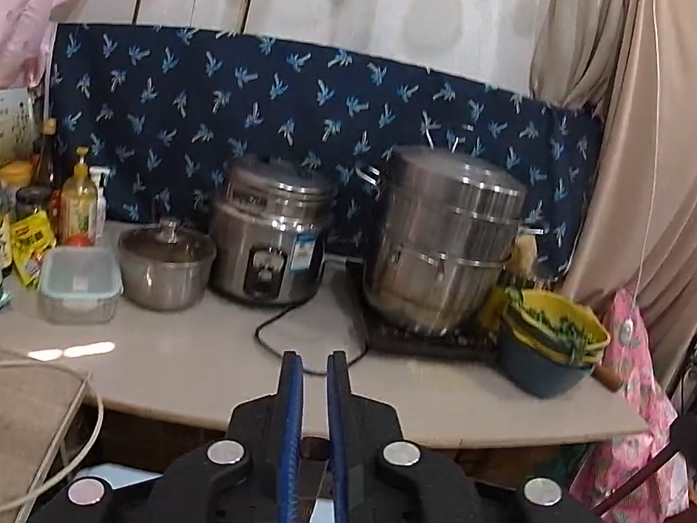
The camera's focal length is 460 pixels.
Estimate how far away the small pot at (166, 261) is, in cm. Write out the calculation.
Physical size: about 16.8 cm
Edges: (167, 218), (167, 310)
Size in the image = 310 - 218 = 92 px
Depth = focal length * physical size / size in the image = 460 * 16.8 / 92 = 84.0 cm
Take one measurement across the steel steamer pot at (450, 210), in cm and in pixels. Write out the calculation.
Physical size: about 27.1 cm
Edges: (370, 240), (513, 240)
Size in the image = 513 - 370 = 143 px
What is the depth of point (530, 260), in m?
0.931
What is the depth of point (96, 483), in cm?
6.3
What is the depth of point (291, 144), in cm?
104.5
